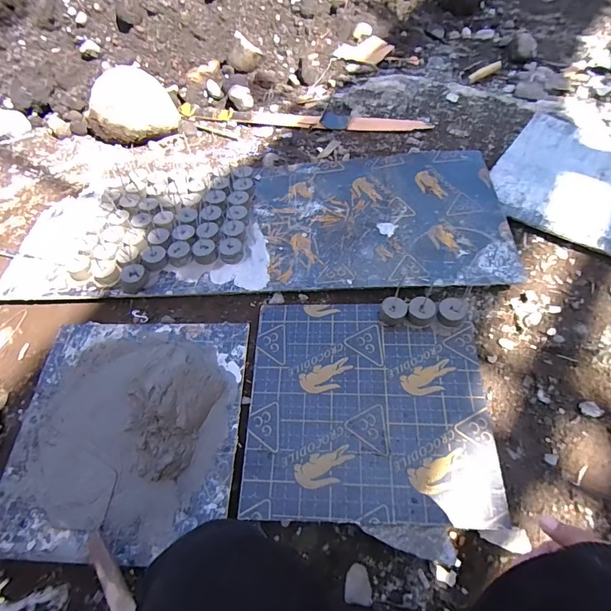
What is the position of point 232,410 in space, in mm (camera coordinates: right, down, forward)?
(-141, 203, 784)

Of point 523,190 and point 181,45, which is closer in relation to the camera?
point 523,190

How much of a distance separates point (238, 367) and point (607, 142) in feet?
3.79

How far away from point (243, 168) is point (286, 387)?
0.63 meters

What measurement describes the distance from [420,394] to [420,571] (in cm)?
28.6

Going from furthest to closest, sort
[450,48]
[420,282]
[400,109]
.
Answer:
[450,48] > [400,109] > [420,282]

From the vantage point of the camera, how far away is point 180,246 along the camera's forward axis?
3.159 feet

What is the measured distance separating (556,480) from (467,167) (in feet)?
2.51

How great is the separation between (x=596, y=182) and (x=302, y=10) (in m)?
1.37

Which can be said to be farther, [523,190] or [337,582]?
[523,190]

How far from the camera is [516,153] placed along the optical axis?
1.10m

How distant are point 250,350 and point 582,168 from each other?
97.4 centimetres

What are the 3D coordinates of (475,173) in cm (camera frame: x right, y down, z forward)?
(45.2, -35.1, 106.2)

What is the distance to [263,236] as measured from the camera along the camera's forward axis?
0.99 metres

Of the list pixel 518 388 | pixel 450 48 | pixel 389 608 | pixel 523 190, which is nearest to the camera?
pixel 389 608

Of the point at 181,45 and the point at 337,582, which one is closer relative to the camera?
the point at 337,582

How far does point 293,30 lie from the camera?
5.431 feet

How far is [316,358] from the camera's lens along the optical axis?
822 mm

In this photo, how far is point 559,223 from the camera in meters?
0.95

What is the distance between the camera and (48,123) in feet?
4.80

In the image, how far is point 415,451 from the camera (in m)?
0.71

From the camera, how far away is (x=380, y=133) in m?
1.25

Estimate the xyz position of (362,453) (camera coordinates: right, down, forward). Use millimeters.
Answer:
(101, 262, 720)
